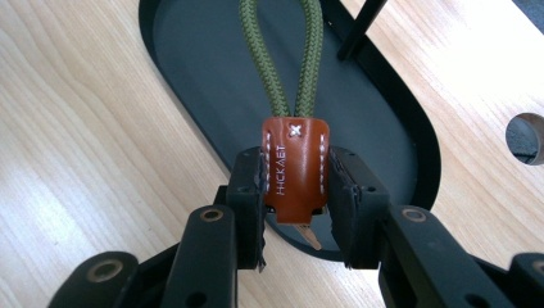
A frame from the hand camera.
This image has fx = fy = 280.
**Of the two, the spot at x=294, y=214 and the spot at x=146, y=252, which is closest to the camera?**
Depth-wise, of the spot at x=294, y=214 and the spot at x=146, y=252, the nearer is the spot at x=294, y=214.

**From the camera's point of view, is the spot at x=39, y=57 more than 6.4 inches away?**
yes

**is the spot at x=95, y=202 closer than 20 inches to the camera**
yes

**The spot at x=157, y=102 — depth in inches? No need to be exact.**
Along the camera's viewing axis, the spot at x=157, y=102 is 9 inches out.

**How far away from the viewer does the spot at x=172, y=125 sit in inches? No need to be exact.**
The camera is separated from the spot at x=172, y=125 by 9 inches.

**distance from camera to the spot at x=424, y=194 in inches? No need to be exact.**
The photo places the spot at x=424, y=194 at a depth of 9 inches.

**distance the spot at x=157, y=102 and the spot at x=39, y=57
(Unit: inches) No need to be exact.**
The spot at x=39, y=57 lies at a distance from the spot at x=157, y=102 of about 4 inches.

